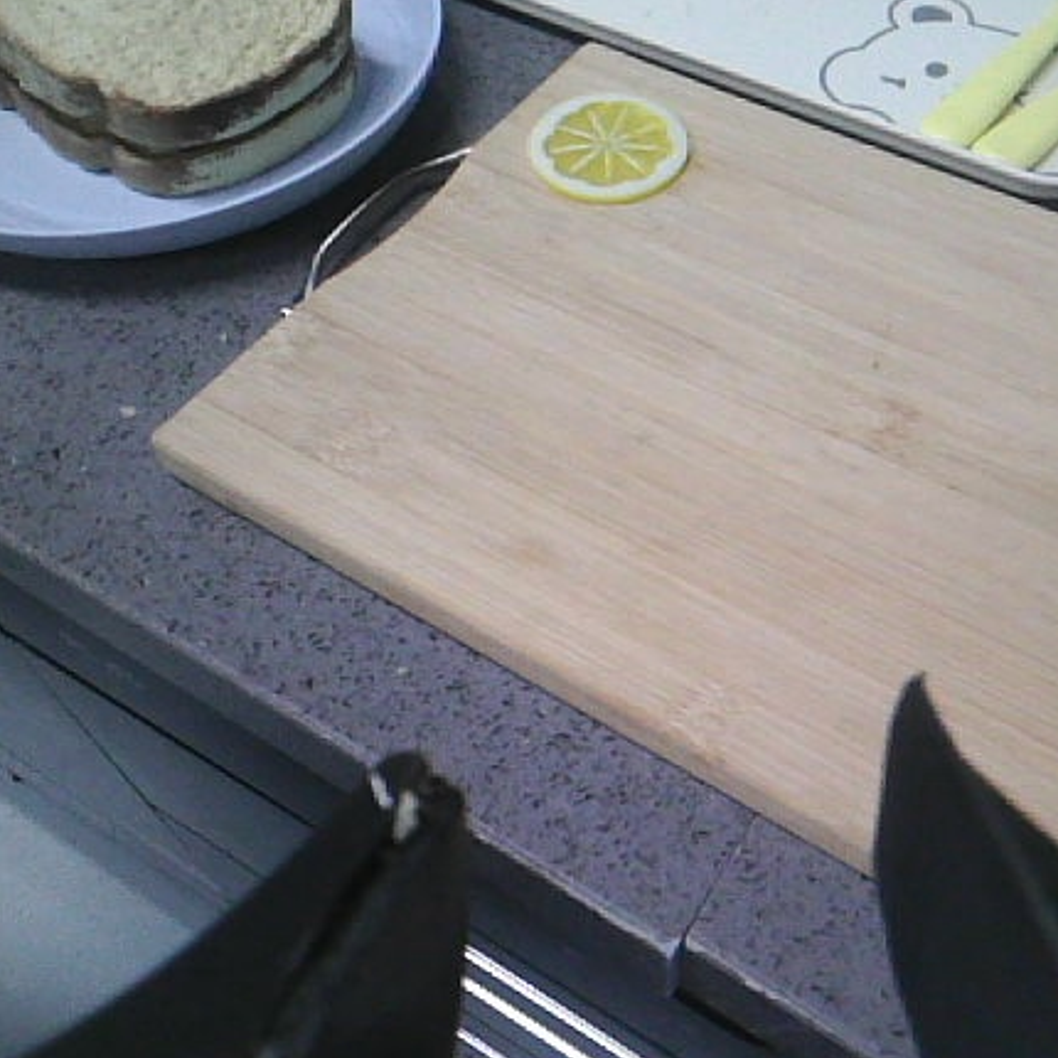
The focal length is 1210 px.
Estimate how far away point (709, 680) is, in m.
0.313
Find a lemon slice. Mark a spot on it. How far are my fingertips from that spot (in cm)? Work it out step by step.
Where the fingertips would meet: at (670, 833), depth ≈ 11.7 cm
Lemon slice: at (606, 148), depth ≈ 43.3 cm
Ahead = object depth - fingertip depth = 43.3 - 11.7 = 31.6 cm
Right of the fingertips ≈ -1.5 cm
Down from the fingertips ≈ -15.7 cm
Distance = sqrt(ahead^2 + right^2 + down^2) = sqrt(31.6^2 + (-1.5)^2 + (-15.7)^2) = 35.3 cm
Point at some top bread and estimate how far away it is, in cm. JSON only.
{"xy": [158, 43], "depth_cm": 41.9}
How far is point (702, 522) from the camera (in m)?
0.342
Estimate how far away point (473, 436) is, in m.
0.360
